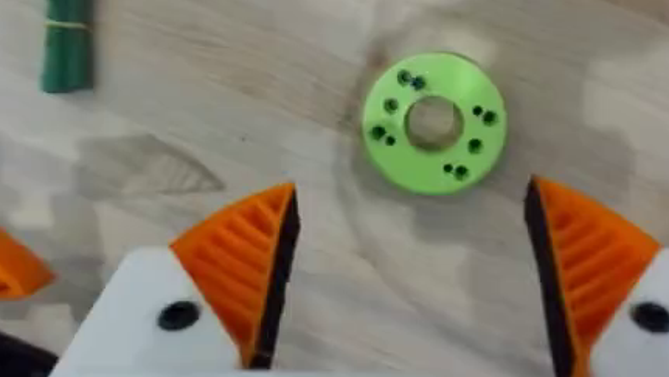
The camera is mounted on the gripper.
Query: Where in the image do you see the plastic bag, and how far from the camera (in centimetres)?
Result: The camera can't see the plastic bag from here.
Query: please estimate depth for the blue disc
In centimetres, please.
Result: I can't tell, because I don't see any blue disc.
Query: Locate a green disc with one point.
Result: (435, 123)
Query: the depth at point (514, 185) (centimetres)?
Result: That's 36.3cm.
Query: what depth is point (519, 269) at
In centimetres, please.
Result: Roughly 37.6cm from the viewpoint.
